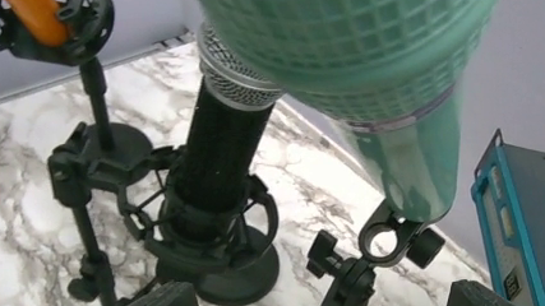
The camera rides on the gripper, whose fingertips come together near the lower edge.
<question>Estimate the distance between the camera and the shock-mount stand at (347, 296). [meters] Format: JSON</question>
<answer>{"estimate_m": 0.236}</answer>
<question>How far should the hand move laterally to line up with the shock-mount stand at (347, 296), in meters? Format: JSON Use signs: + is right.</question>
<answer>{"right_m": 0.009}</answer>
